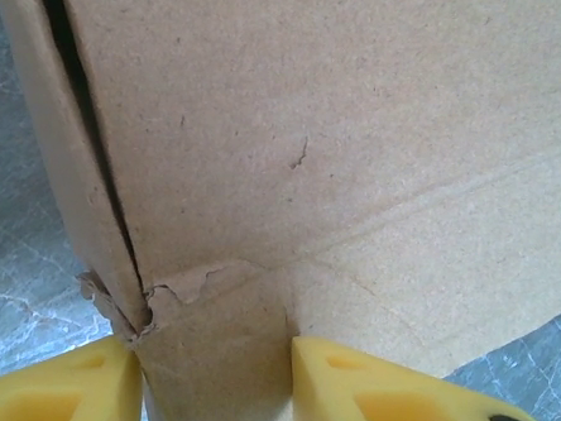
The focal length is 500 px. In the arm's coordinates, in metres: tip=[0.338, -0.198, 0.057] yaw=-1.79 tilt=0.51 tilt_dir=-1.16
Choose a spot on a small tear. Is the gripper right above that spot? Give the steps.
Small tear: pixel (109, 304)
Where the gripper would land: (215, 359)
Gap right in the image ≈ -0.018 m
Gap up in the image ≈ 0.013 m
Image right, in the arm's axes = (cos(yaw), sin(yaw)) = (cos(-1.79), sin(-1.79)) = (-0.217, -0.976)
Image up, in the arm's axes = (-sin(yaw), cos(yaw)) = (0.976, -0.217)
Move = gap right · image right + gap up · image up = -0.018 · (-0.217, -0.976) + 0.013 · (0.976, -0.217) = (0.017, 0.015) m
Target = tip + move = (0.338, -0.198) + (0.017, 0.015) = (0.355, -0.183) m
Distance to move = √(0.017² + 0.015²) = 0.023 m
Lined up (within 0.02 m)? 0.023 ≥ 0.02, so no
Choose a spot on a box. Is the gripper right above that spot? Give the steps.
Box: pixel (340, 61)
Where the gripper would land: (215, 359)
Gap right in the image ≈ 0.023 m
Gap up in the image ≈ 0.054 m
Image right, in the arm's axes = (cos(yaw), sin(yaw)) = (cos(-1.79), sin(-1.79)) = (-0.217, -0.976)
Image up, in the arm's axes = (-sin(yaw), cos(yaw)) = (0.976, -0.217)
Move = gap right · image right + gap up · image up = 0.023 · (-0.217, -0.976) + 0.054 · (0.976, -0.217) = (0.048, -0.034) m
Target = tip + move = (0.338, -0.198) + (0.048, -0.034) = (0.386, -0.232) m
Distance to move = √(0.048² + (-0.034)²) = 0.059 m
Lined up (within 0.02 m)? 0.059 ≥ 0.02, so no
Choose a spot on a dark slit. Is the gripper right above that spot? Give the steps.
Dark slit: pixel (71, 56)
Where the gripper would land: (215, 359)
Gap right in the image ≈ -0.024 m
Gap up in the image ≈ 0.055 m
Image right, in the arm's axes = (cos(yaw), sin(yaw)) = (cos(-1.79), sin(-1.79)) = (-0.217, -0.976)
Image up, in the arm's axes = (-sin(yaw), cos(yaw)) = (0.976, -0.217)
Move = gap right · image right + gap up · image up = -0.024 · (-0.217, -0.976) + 0.055 · (0.976, -0.217) = (0.059, 0.011) m
Target = tip + move = (0.338, -0.198) + (0.059, 0.011) = (0.397, -0.187) m
Distance to move = √(0.059² + 0.011²) = 0.060 m
Lined up (within 0.02 m)? 0.060 ≥ 0.02, so no
